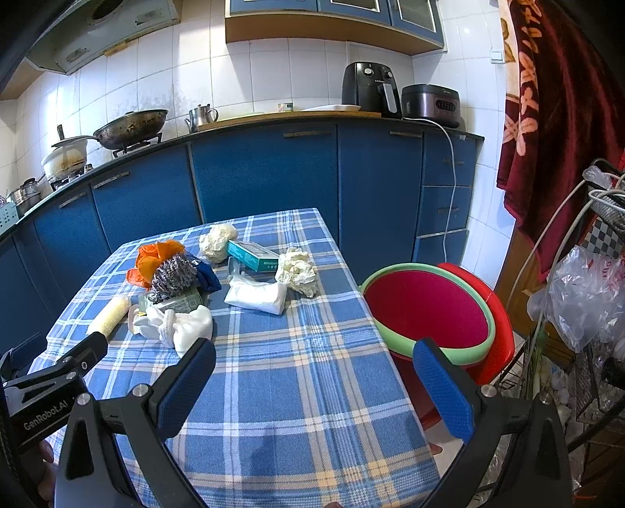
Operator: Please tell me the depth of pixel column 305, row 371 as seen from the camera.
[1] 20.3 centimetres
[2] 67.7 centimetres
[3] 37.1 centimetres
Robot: [1]
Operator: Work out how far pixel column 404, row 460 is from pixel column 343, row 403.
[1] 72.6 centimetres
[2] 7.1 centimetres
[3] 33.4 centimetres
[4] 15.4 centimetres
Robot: [2]
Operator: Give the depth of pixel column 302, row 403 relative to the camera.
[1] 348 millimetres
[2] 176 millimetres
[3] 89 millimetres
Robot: [2]
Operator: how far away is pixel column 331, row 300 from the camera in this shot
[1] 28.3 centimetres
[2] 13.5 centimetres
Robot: [1]
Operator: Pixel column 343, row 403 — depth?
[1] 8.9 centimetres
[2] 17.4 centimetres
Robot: [2]
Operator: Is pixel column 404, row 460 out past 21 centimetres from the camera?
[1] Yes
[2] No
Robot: [2]
